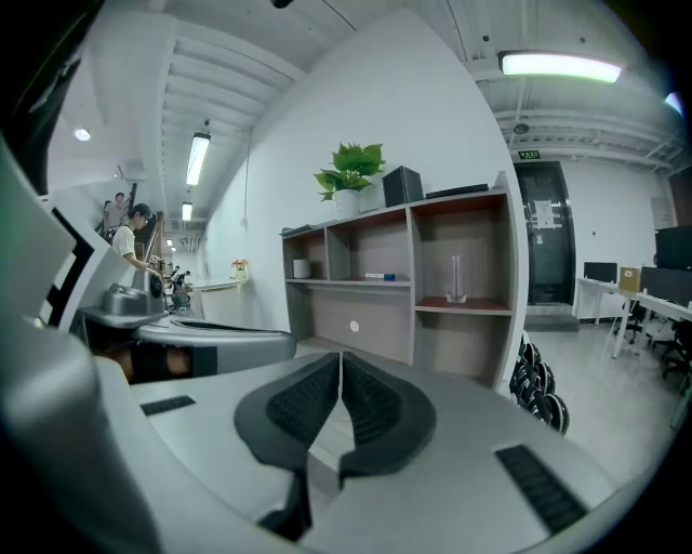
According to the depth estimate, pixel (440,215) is forty-six centimetres from the camera.
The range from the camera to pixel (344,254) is sixty-seven centimetres.
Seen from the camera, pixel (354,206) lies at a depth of fifty-three centimetres.
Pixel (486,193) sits twenty-eight centimetres from the camera.
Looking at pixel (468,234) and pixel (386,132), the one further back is pixel (386,132).
